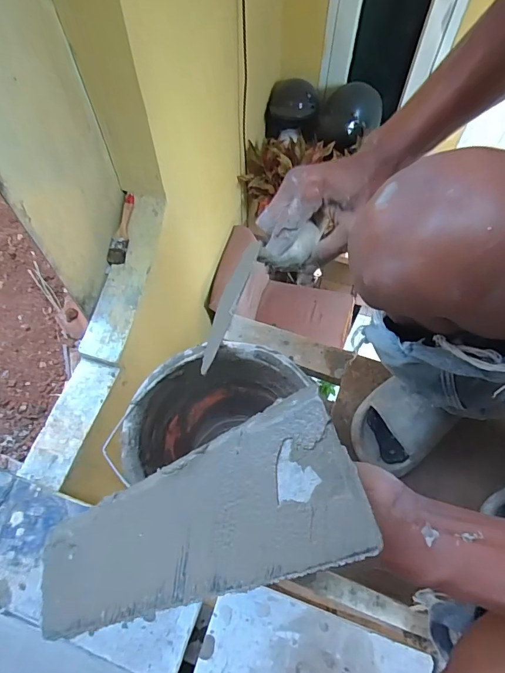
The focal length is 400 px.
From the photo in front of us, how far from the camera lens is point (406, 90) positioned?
5.630 ft

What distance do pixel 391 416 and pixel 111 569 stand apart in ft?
1.437

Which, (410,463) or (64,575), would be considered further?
(410,463)

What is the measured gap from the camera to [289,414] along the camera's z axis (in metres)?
0.303

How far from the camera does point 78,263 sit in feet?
3.382

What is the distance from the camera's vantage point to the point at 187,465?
328 millimetres

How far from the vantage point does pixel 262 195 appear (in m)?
1.794

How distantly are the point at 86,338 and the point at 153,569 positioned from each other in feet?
3.018

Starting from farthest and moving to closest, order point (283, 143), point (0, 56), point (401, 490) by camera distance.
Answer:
point (283, 143) → point (0, 56) → point (401, 490)

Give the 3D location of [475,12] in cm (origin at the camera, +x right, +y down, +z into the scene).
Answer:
(90.1, -131.2, 163.5)

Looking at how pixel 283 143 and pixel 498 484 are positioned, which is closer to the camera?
pixel 498 484

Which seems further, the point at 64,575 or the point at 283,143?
the point at 283,143

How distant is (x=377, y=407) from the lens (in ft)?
2.068

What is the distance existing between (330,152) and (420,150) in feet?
4.692

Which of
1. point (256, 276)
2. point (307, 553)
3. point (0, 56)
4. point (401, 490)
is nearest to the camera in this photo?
point (307, 553)

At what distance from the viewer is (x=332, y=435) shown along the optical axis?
0.280 meters

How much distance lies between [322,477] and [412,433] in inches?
14.77

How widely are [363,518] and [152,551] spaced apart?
6.78 inches

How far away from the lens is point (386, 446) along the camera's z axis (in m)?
0.606

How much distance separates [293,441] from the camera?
0.293 m

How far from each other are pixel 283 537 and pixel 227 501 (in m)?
0.050

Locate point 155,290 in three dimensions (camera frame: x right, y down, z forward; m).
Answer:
(-0.442, -0.208, 1.849)

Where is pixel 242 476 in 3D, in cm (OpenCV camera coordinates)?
(-0.7, 10.5, 30.2)
